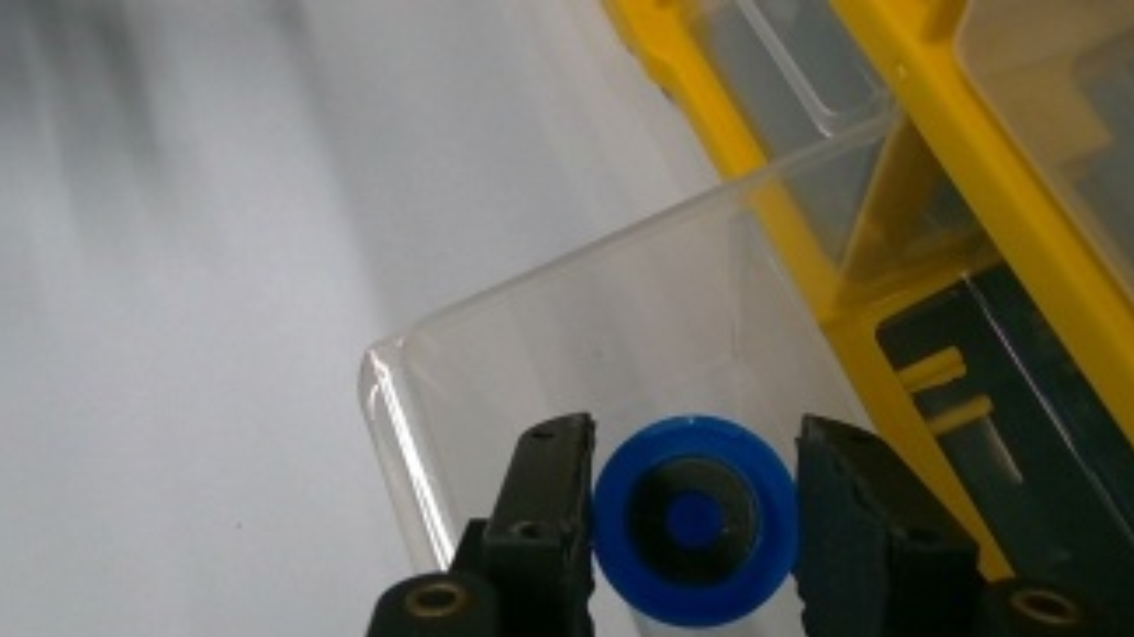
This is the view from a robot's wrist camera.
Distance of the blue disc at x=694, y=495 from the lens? 8.8 cm
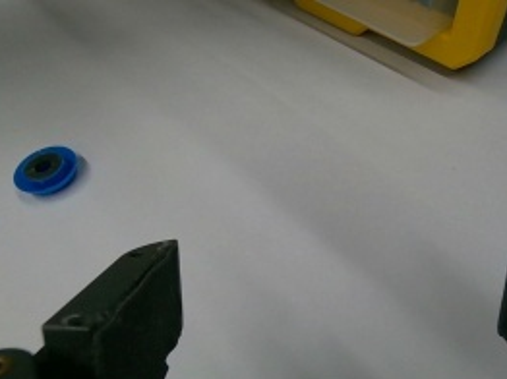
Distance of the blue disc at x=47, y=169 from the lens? 19.9 cm
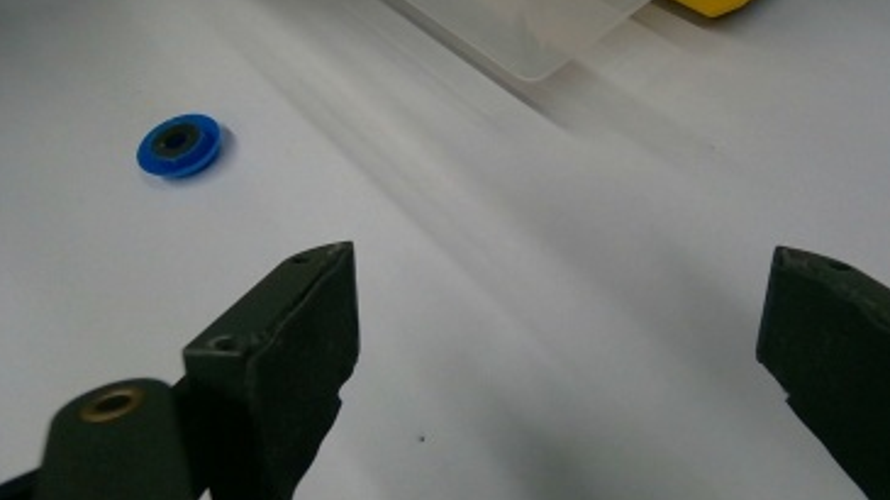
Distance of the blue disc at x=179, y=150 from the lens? 18.9 cm
